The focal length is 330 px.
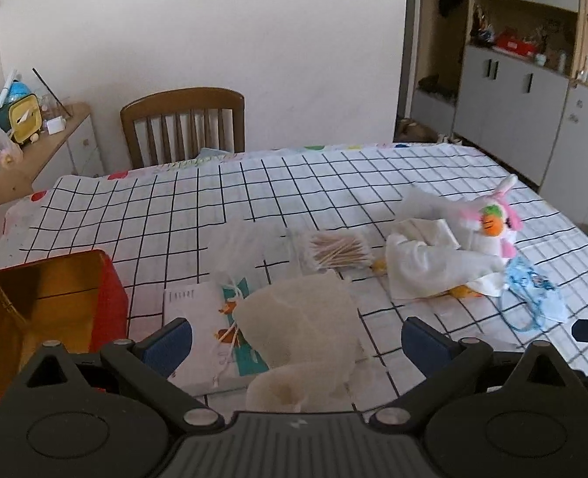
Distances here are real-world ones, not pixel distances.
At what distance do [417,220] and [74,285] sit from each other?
0.393 meters

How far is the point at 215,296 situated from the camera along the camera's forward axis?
29.9 cm

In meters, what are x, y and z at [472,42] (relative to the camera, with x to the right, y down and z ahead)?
(1.409, -1.567, 1.968)

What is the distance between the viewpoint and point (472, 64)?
6.628ft

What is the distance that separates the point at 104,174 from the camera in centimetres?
110.1

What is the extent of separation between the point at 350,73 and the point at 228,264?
1.142 meters

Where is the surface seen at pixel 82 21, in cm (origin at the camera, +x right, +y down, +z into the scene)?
(-73.8, -75.9, 76.9)

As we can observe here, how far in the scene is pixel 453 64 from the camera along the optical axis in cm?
241.3

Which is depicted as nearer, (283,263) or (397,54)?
(283,263)

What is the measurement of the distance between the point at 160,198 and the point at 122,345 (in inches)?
16.74

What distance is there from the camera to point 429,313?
306mm

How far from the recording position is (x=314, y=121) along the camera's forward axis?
130.1cm

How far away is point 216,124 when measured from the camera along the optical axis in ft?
3.584

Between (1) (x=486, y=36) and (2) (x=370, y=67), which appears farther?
(1) (x=486, y=36)

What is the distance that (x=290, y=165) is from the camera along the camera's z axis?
1.842ft

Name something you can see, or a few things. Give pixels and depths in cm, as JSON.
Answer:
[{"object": "cream gauzy cloth", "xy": [305, 319], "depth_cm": 23.4}, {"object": "checked tablecloth", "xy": [213, 196], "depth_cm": 48.2}]

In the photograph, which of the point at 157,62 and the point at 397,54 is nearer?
the point at 157,62

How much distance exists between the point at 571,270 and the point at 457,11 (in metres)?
2.974
